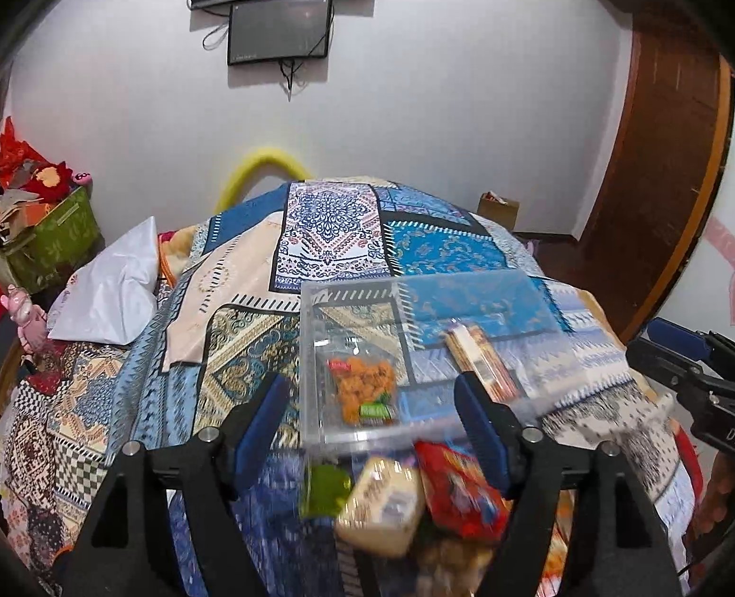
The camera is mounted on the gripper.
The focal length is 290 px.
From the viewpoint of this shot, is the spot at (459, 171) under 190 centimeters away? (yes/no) yes
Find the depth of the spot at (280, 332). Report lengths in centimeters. about 35 centimeters
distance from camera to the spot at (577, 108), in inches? about 45 inches
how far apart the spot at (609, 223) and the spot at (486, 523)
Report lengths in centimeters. about 217 centimeters
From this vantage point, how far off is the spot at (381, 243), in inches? about 18 inches
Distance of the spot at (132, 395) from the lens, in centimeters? about 27 centimeters
